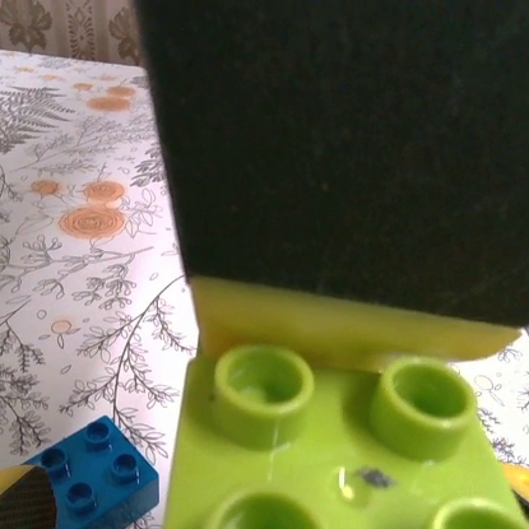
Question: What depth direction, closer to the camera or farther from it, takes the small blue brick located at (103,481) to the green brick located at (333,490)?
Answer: closer

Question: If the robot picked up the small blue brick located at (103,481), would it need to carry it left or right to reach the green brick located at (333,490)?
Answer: right

